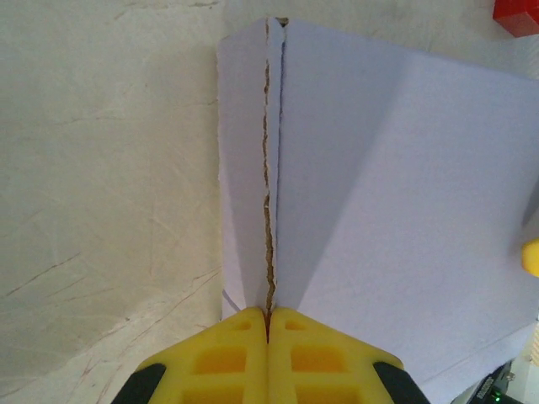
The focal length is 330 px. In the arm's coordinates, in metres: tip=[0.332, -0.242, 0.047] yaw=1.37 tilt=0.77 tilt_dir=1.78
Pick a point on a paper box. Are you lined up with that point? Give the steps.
Paper box: pixel (379, 174)
Spot straight below the gripper: (221, 300)
Gap right in the image: about 0.038 m
Gap up in the image: about 0.041 m
Image right, in the arm's axes = (cos(yaw), sin(yaw)) = (cos(1.37), sin(1.37)) = (0.199, 0.980)
Image up, in the arm's axes = (-sin(yaw), cos(yaw)) = (-0.980, 0.199)
Move = gap right * image right + gap up * image up = 0.038 * (0.199, 0.980) + 0.041 * (-0.980, 0.199) = (-0.033, 0.045) m
New position = tip + move = (0.332, -0.242) + (-0.033, 0.045) = (0.299, -0.197) m
Distance to move = sqrt((-0.033)^2 + 0.045^2) = 0.056 m
Lined up (within 0.02 m)? 0.056 >= 0.02, so no
